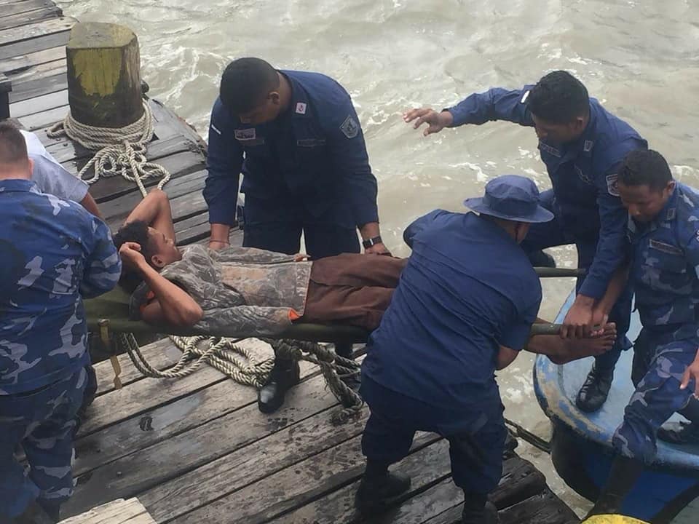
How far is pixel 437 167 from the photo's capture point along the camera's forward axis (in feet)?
30.2

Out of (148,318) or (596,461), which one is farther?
(596,461)

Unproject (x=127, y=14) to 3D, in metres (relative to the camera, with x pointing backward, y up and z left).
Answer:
(-11.93, 3.51, 3.15)

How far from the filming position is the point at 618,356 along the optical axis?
14.5 ft

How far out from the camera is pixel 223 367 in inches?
178

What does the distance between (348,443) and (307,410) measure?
30cm

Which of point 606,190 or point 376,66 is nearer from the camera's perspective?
point 606,190

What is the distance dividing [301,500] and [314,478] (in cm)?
14

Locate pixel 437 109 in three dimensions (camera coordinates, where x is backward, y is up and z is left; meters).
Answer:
(-10.01, 1.81, -1.04)

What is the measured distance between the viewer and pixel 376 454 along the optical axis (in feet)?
11.9

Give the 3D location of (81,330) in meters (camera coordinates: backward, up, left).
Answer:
(-3.21, -0.26, 1.02)

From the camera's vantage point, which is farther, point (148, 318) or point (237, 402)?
point (237, 402)

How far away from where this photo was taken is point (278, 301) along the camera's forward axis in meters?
3.61

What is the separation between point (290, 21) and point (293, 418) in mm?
8543

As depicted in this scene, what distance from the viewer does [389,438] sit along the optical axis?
3.54 m

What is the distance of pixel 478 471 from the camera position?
356 cm

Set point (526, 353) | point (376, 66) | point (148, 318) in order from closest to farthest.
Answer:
point (148, 318) → point (526, 353) → point (376, 66)

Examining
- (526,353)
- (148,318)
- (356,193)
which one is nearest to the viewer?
(148,318)

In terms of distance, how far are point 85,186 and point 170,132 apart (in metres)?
2.53

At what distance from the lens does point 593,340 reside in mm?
3602

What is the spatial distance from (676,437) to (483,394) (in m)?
1.55

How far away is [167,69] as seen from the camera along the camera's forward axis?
35.0 ft

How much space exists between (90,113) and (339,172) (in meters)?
2.78
